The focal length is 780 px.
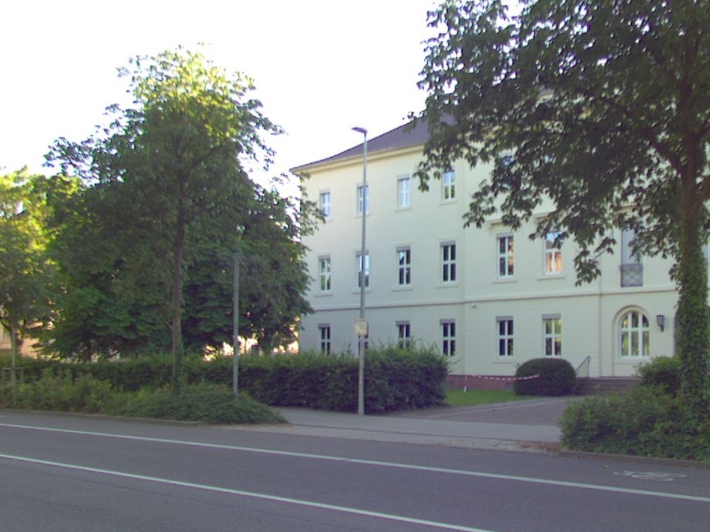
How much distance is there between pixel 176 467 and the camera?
11174 mm

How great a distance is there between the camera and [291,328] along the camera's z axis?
35.3 meters

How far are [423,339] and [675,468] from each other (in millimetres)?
30908

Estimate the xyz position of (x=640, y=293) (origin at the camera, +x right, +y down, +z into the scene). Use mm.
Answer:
(12540, 1192, 33965)

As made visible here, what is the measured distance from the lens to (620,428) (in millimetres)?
12782

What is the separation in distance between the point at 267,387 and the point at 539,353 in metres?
15.8

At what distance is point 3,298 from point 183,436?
14.0 meters

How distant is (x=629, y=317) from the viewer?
34.6 metres

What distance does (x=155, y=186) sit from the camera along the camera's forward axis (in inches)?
913

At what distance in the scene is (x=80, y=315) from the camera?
33.4 metres

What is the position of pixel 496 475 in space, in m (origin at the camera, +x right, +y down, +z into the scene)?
(1.94, 2.77, 10.40)

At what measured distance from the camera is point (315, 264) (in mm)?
48110

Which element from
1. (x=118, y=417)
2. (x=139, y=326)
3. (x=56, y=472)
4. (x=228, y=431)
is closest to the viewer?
(x=56, y=472)

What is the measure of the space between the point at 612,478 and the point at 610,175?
484 centimetres

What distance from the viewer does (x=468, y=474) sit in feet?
34.3

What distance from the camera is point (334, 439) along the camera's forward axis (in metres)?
16.5

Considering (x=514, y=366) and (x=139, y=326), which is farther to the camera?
(x=514, y=366)

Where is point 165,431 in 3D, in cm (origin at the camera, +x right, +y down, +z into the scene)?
(-448, 382, 1849)

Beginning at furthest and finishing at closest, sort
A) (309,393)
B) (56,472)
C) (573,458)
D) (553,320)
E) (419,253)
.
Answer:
(419,253) → (553,320) → (309,393) → (573,458) → (56,472)

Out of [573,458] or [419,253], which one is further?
[419,253]

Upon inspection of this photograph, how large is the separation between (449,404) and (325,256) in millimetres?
20893

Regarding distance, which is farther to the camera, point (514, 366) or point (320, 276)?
point (320, 276)

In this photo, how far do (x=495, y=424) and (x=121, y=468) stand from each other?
41.7 feet
